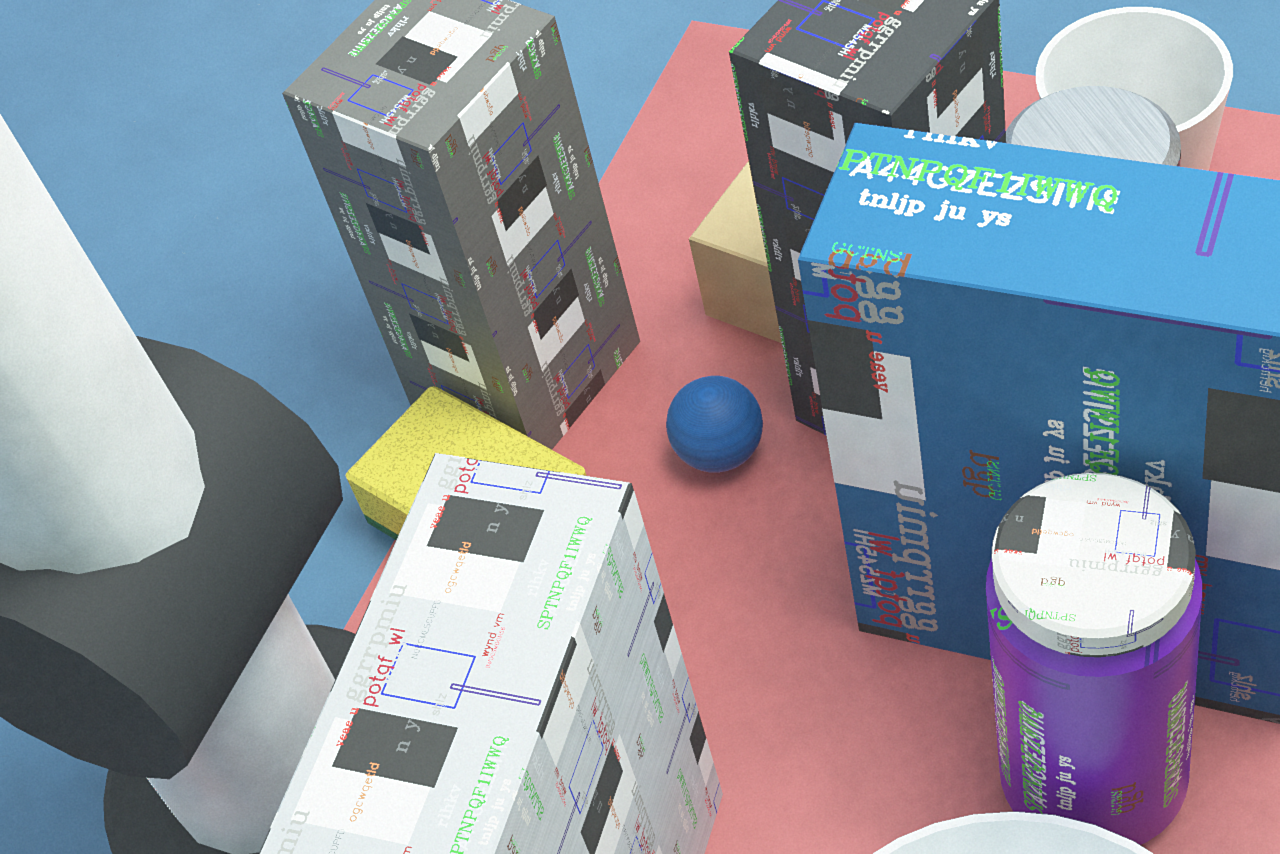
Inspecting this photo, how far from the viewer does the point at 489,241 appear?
79.7cm

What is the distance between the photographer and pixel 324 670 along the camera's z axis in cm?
75.2

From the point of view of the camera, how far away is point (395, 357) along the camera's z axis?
894 mm

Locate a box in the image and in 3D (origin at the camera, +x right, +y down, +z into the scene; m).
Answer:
(470, 205), at (-0.063, -0.082, 0.778)

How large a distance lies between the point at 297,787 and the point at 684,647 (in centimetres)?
26.7

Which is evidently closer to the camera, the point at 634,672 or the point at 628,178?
the point at 634,672

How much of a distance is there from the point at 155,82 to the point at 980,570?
0.555m

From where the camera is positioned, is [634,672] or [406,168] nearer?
[634,672]

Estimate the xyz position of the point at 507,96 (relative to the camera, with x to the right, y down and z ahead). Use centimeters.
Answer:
(-4.9, -12.1, 77.2)

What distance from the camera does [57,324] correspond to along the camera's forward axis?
0.567m

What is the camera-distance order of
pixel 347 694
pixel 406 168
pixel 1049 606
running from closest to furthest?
pixel 347 694
pixel 1049 606
pixel 406 168

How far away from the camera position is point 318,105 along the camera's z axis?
30.27 inches

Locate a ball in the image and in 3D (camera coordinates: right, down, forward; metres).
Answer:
(714, 424), at (0.030, -0.001, 0.844)

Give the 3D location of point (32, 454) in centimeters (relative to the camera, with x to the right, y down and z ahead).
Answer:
(-16.8, 0.8, 58.2)

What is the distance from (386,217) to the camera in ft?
2.631

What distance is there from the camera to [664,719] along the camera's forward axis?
2.281ft

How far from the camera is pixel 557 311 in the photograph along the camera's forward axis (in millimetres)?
857

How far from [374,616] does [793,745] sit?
0.757 feet

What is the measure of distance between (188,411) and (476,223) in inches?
6.70
